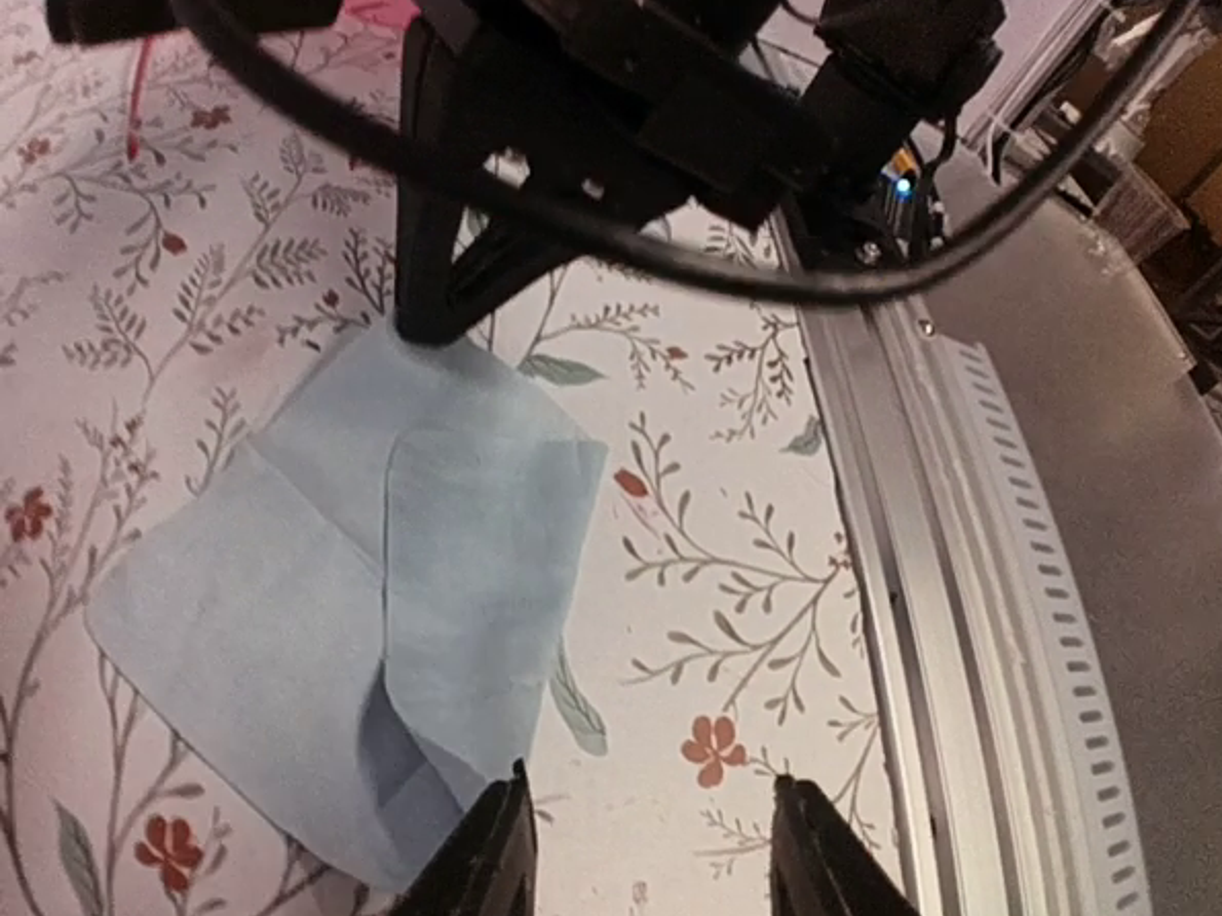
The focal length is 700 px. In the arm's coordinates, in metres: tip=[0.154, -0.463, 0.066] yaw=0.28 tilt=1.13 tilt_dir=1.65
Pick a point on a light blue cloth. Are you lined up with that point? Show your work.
Light blue cloth: at (344, 619)
Going straight down, the gripper lands at: (544, 841)
Gap right in the image ≈ -0.053 m
Gap up in the image ≈ 0.044 m
Image right, in the arm's axes = (cos(yaw), sin(yaw)) = (cos(0.28), sin(0.28)) = (0.961, 0.276)
Image up, in the arm's axes = (-sin(yaw), cos(yaw)) = (-0.276, 0.961)
Move = gap right × image right + gap up × image up = -0.053 × (0.961, 0.276) + 0.044 × (-0.276, 0.961) = (-0.063, 0.028) m
New position = tip + move = (0.154, -0.463) + (-0.063, 0.028) = (0.091, -0.435) m
Distance to move = √((-0.063)² + 0.028²) = 0.069 m
Lined up (within 0.02 m)? 0.069 ≥ 0.02, so no
